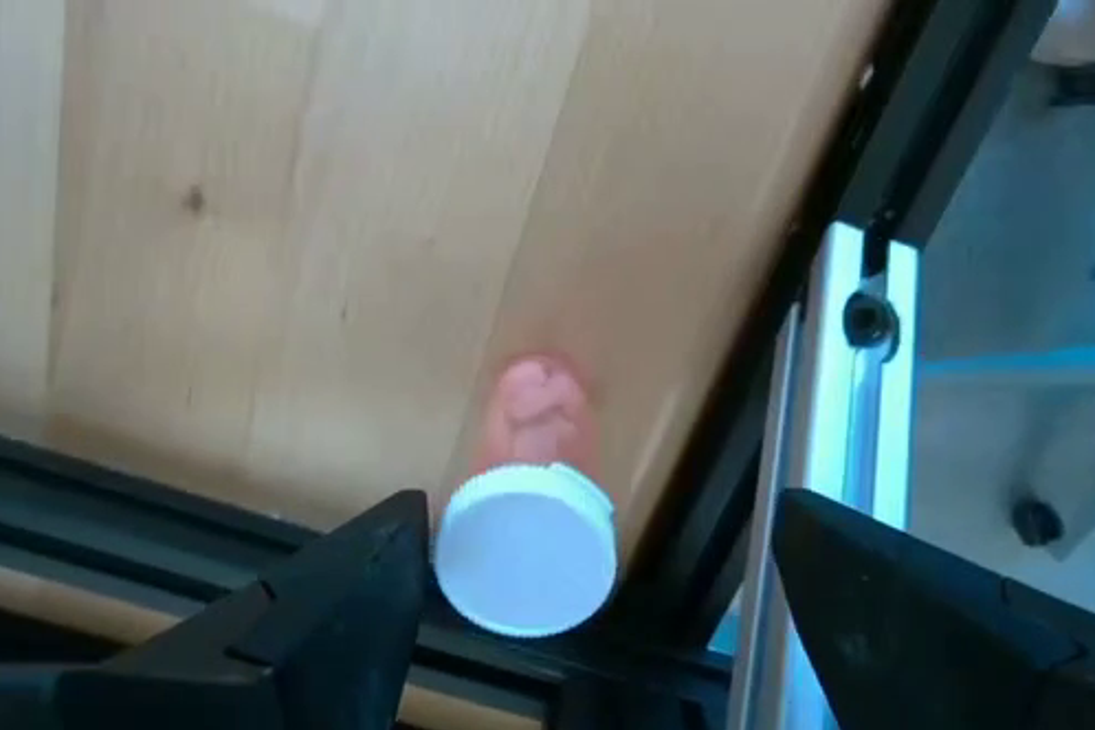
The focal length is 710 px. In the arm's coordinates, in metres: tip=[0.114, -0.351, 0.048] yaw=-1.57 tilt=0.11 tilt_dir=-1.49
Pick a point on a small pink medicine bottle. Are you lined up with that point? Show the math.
Small pink medicine bottle: at (524, 542)
Where the gripper would land: (593, 527)
Offset right in the picture ≈ -0.011 m
Offset up in the picture ≈ 0.002 m
Picture right, in the arm's axes = (cos(yaw), sin(yaw)) = (cos(-1.57), sin(-1.57)) = (0.001, -1.000)
Picture up, in the arm's axes = (-sin(yaw), cos(yaw)) = (1.000, 0.001)
Move = offset right · picture right + offset up · picture up = -0.011 · (0.001, -1.000) + 0.002 · (1.000, 0.001) = (0.002, 0.011) m
Target = tip + move = (0.114, -0.351) + (0.002, 0.011) = (0.116, -0.340) m
Length of the move = √(0.002² + 0.011²) = 0.011 m
Lined up (within 0.02 m)? 0.011 < 0.02, so yes
